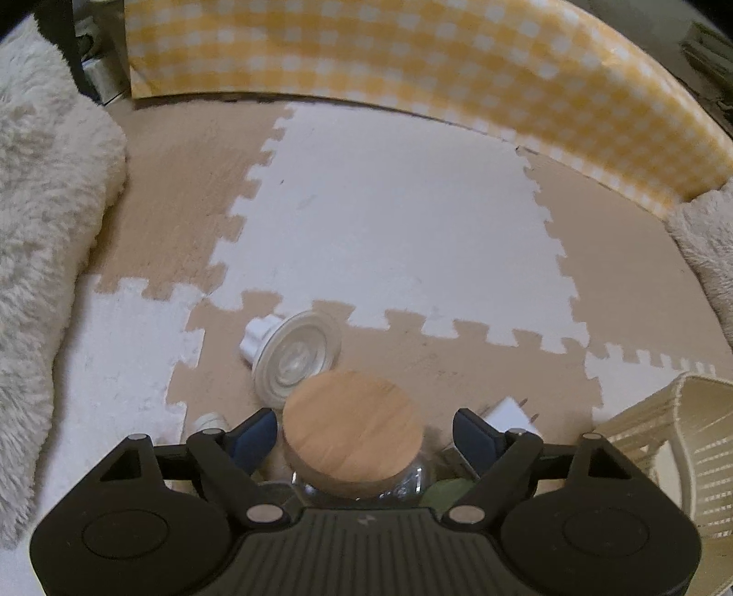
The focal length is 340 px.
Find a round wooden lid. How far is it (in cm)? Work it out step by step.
Location: (351, 433)
Opposite edges: (285, 442), (417, 412)
Size in pixels = √((417 - 285)² + (442 - 412)²) = 135 px
Real size ≈ 5.4 cm
Distance from the camera = focal length × real size / size in pixels = 340 × 5.4 / 135 = 13.6 cm
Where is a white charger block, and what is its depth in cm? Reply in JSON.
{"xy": [511, 415], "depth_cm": 17.4}
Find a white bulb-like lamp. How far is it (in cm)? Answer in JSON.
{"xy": [295, 358], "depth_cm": 16.8}
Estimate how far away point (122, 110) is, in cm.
30.0
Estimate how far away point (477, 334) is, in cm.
22.2
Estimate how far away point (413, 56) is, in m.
0.27
